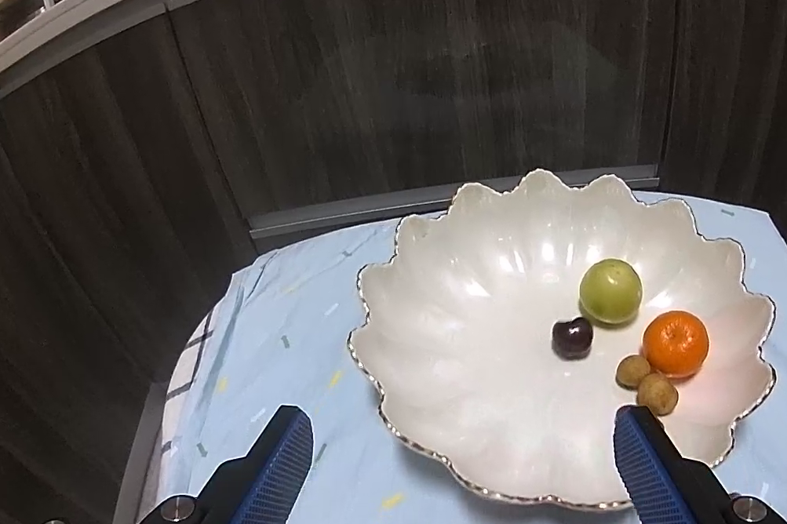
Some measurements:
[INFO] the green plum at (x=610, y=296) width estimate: 4.7 cm.
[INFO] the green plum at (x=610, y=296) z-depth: 33.9 cm.
